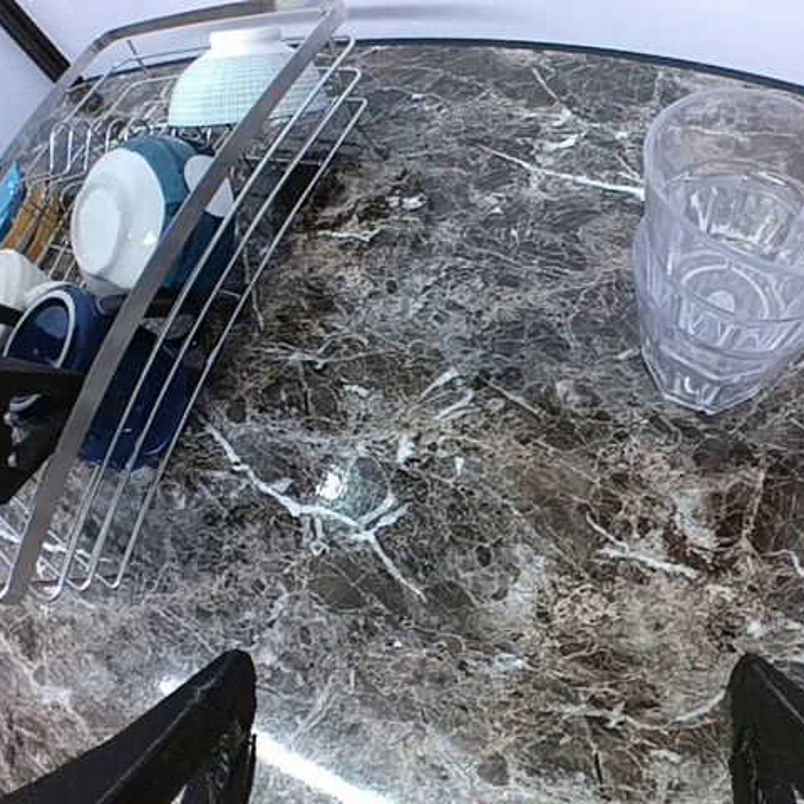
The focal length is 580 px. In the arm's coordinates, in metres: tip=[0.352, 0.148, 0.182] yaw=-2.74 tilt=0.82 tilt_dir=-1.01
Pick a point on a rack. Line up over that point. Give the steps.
Rack: pixel (67, 531)
Spot straight below the gripper: (556, 642)
Error right in the picture ≈ -0.337 m
Error up in the picture ≈ 0.048 m
Picture right, in the arm's axes = (cos(yaw), sin(yaw)) = (cos(-2.74), sin(-2.74)) = (-0.920, -0.391)
Picture up, in the arm's axes = (-sin(yaw), cos(yaw)) = (0.391, -0.920)
Move = error right * picture right + error up * picture up = -0.337 * (-0.920, -0.391) + 0.048 * (0.391, -0.920) = (0.329, 0.088) m
Goal = tip + move = (0.352, 0.148) + (0.329, 0.088) = (0.681, 0.236) m
Distance to move = sqrt(0.329^2 + 0.088^2) = 0.341 m
Lined up before the move (within 0.02 m)? 0.341 >= 0.02, so no
